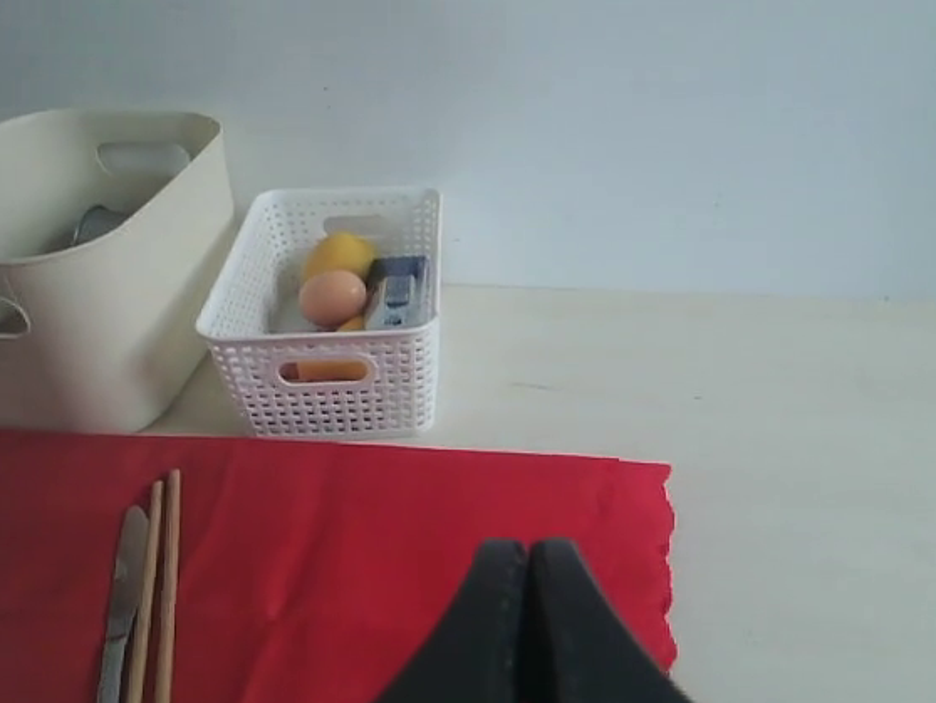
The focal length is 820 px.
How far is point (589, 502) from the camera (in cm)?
48.5
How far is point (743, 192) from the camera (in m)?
0.643
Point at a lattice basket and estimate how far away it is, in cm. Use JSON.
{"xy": [384, 401], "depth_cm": 53.7}
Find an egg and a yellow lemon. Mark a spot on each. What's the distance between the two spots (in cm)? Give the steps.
Egg: at (332, 297), depth ~ 60.9 cm
Yellow lemon: at (341, 252), depth ~ 64.6 cm
Gap across the image ~ 3.9 cm
Depth gap = 64.6 - 60.9 = 3.7 cm
Distance = sqrt(gap across the image**2 + depth gap**2) = sqrt(3.9**2 + 3.7**2) = 5.4 cm
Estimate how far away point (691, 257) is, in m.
0.682
